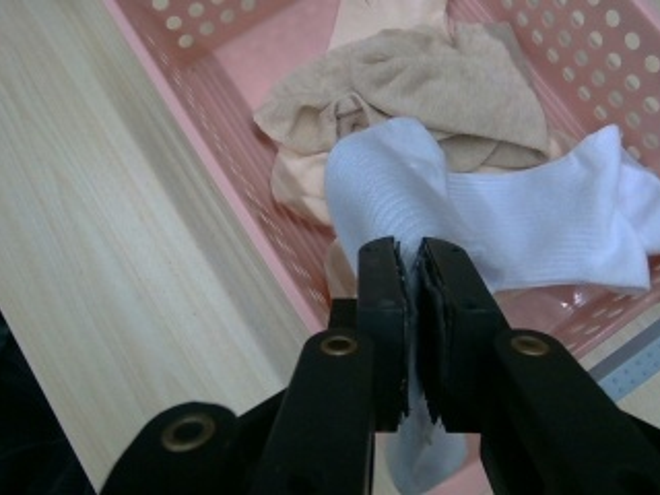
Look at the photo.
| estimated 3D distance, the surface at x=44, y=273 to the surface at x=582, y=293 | 33 centimetres. |
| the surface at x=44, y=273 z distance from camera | 29 centimetres. |
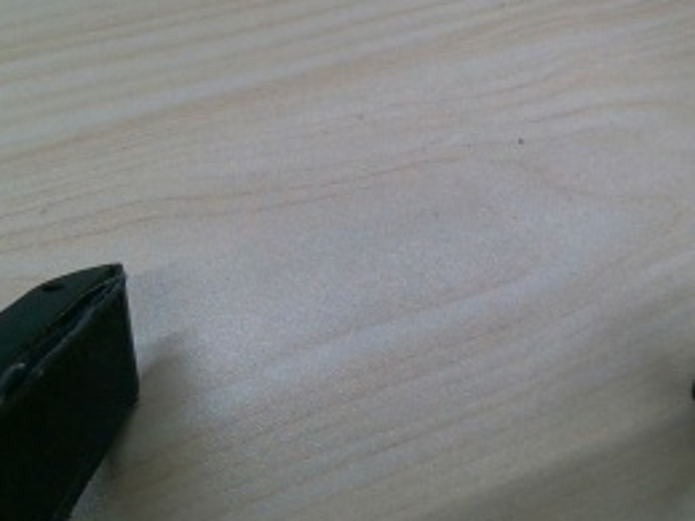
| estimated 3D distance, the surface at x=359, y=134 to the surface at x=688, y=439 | 8 centimetres. |
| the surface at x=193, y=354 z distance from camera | 10 centimetres. |
